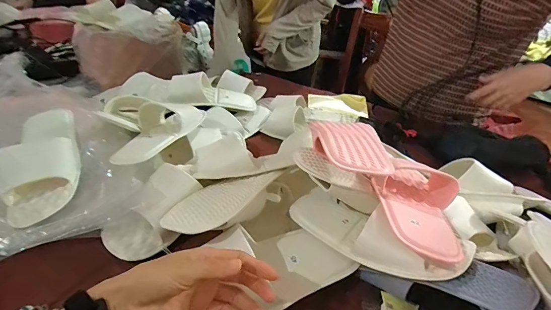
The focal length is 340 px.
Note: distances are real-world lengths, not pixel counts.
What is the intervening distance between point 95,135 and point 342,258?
46.1 cm

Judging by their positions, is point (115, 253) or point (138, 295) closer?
point (138, 295)

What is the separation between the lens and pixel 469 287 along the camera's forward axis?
36.3 cm

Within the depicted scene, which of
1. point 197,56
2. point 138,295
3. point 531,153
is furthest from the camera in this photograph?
point 197,56

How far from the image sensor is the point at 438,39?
878 millimetres

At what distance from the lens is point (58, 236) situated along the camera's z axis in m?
0.442

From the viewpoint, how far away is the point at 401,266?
396 millimetres

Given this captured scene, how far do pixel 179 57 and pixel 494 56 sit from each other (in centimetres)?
89.5

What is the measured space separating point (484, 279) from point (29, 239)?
54.6 centimetres

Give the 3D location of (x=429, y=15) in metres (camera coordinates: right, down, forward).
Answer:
(0.402, -0.364, 0.889)

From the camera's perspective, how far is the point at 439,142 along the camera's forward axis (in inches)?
31.25

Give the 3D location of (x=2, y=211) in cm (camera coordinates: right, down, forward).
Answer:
(-37.8, 7.8, 47.2)

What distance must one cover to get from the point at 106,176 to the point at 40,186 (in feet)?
0.279

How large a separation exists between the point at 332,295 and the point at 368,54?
5.018 feet

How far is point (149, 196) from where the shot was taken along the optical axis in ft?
1.539

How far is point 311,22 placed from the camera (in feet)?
4.223

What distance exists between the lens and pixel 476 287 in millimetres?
363

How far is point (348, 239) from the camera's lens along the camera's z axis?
0.451 meters

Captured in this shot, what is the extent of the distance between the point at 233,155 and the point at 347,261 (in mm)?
218

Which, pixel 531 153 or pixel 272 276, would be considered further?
pixel 531 153

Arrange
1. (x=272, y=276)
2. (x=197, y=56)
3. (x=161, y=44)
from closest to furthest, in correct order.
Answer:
(x=272, y=276) < (x=161, y=44) < (x=197, y=56)

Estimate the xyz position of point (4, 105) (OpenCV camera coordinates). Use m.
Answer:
(-0.484, -0.088, 0.609)

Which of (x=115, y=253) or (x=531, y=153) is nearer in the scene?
(x=115, y=253)
